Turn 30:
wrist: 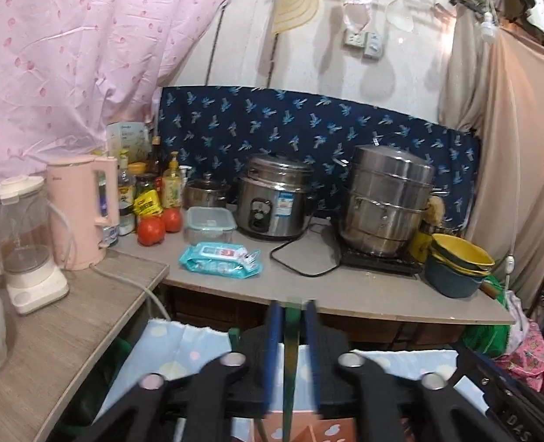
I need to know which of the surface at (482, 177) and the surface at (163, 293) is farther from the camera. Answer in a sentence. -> Comparing the surface at (163, 293) and the surface at (482, 177), the more distant object is the surface at (482, 177).
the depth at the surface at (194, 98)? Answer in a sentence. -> From the lens, the surface at (194, 98) is about 102.9 cm away.
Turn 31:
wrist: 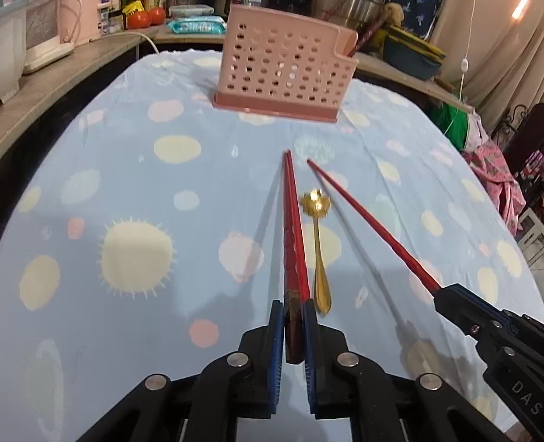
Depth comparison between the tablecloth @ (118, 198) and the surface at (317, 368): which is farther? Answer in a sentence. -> Checking the tablecloth @ (118, 198) against the surface at (317, 368), the farther from the camera turns out to be the tablecloth @ (118, 198).
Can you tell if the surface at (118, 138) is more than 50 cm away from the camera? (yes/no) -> no
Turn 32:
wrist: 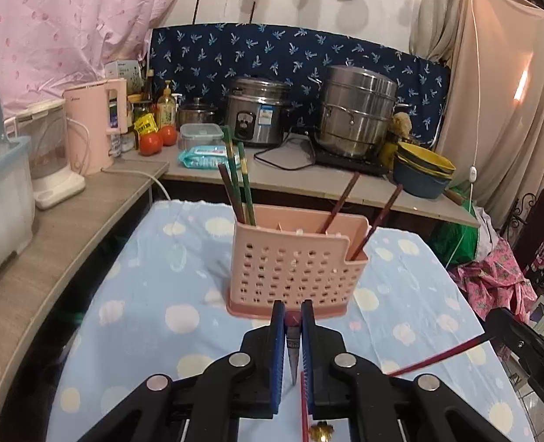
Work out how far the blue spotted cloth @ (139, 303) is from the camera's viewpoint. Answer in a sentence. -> The scene depth at the blue spotted cloth @ (139, 303) is 34.4 cm.
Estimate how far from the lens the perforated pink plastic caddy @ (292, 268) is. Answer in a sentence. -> From the viewpoint of this photo, the perforated pink plastic caddy @ (292, 268) is 32.8 cm away.
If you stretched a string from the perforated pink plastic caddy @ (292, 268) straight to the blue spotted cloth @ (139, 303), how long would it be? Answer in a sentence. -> A straight line from the perforated pink plastic caddy @ (292, 268) to the blue spotted cloth @ (139, 303) would be 22.8 cm long.
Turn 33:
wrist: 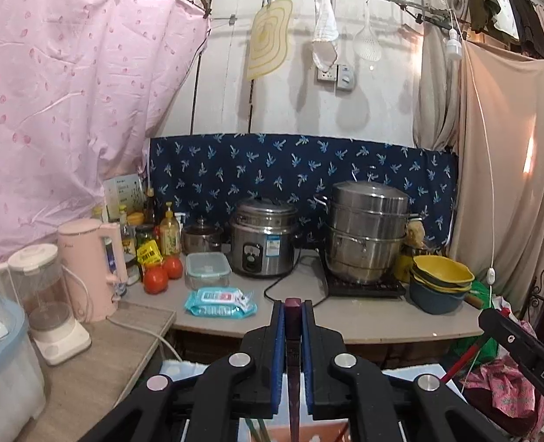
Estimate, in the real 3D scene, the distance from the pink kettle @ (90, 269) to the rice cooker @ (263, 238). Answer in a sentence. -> The pink kettle @ (90, 269) and the rice cooker @ (263, 238) are 55.5 cm apart.
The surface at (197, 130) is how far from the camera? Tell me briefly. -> The scene depth at the surface at (197, 130) is 121.9 cm.
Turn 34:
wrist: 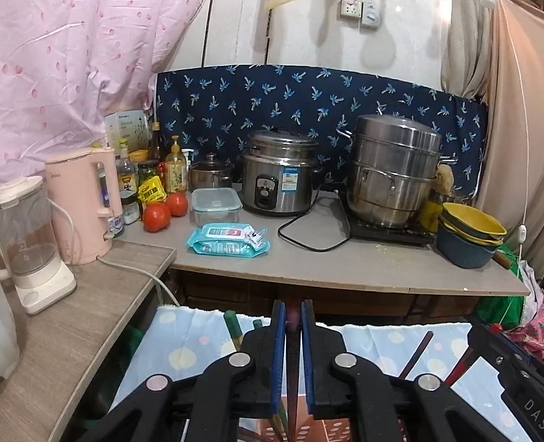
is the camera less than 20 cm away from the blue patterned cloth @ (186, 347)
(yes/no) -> no
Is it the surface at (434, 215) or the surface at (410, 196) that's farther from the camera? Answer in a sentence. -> Seen from the camera, of the surface at (434, 215) and the surface at (410, 196) the further one is the surface at (434, 215).
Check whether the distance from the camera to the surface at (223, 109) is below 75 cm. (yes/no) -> no
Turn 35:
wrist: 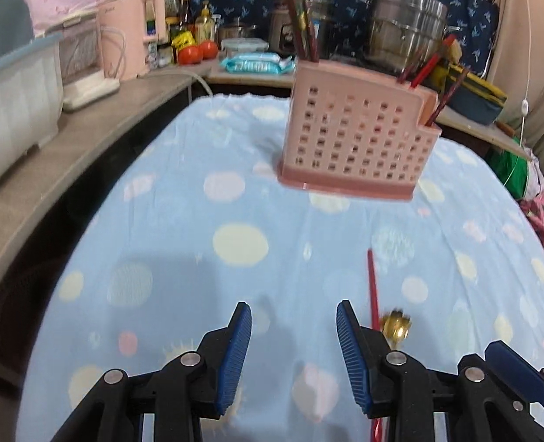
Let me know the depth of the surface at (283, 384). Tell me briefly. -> The surface at (283, 384) sits 16.5 cm from the camera.
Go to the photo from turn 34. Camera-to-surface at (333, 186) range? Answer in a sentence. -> The image puts the surface at (333, 186) at a depth of 113.3 cm.
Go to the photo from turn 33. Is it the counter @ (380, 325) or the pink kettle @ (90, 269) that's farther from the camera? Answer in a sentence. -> Of the pair the counter @ (380, 325) and the pink kettle @ (90, 269), the one farther out is the counter.
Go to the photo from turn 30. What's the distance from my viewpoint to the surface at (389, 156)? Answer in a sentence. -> The distance from the camera to the surface at (389, 156) comes out to 68.9 cm.
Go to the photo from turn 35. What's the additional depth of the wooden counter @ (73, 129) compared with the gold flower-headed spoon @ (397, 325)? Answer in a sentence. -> Relative to the camera, the wooden counter @ (73, 129) is deeper than the gold flower-headed spoon @ (397, 325) by 16.0 cm.
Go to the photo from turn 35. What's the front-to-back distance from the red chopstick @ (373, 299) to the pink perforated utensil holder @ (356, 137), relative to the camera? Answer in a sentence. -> With the red chopstick @ (373, 299) set to zero depth, the pink perforated utensil holder @ (356, 137) sits at 5.9 cm.
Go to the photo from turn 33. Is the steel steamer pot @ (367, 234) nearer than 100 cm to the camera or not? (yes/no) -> yes
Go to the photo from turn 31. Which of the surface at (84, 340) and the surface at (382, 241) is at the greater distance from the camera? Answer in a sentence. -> Of the surface at (84, 340) and the surface at (382, 241), the more remote from the camera is the surface at (382, 241).
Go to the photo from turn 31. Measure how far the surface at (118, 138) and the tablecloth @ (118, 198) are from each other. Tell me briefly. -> The surface at (118, 138) and the tablecloth @ (118, 198) are 9.9 cm apart.
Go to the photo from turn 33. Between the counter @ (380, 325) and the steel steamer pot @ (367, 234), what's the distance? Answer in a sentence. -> The 3D distance between the counter @ (380, 325) and the steel steamer pot @ (367, 234) comes to 28.3 cm.
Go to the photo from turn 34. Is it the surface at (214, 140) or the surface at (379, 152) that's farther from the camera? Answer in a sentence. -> Measured from the camera, the farther of the surface at (214, 140) and the surface at (379, 152) is the surface at (214, 140).
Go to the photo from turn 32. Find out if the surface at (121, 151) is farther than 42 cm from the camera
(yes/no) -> yes
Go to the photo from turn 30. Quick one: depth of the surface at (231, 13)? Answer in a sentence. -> From the lens, the surface at (231, 13) is about 98.0 cm away.
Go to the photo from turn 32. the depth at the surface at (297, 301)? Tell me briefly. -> The scene depth at the surface at (297, 301) is 36.1 cm.
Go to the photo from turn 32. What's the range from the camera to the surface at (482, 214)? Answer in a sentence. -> Along the camera's viewing axis, the surface at (482, 214) is 99.7 cm out.
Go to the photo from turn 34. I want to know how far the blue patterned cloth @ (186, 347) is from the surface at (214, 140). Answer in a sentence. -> The blue patterned cloth @ (186, 347) and the surface at (214, 140) are 91.2 cm apart.
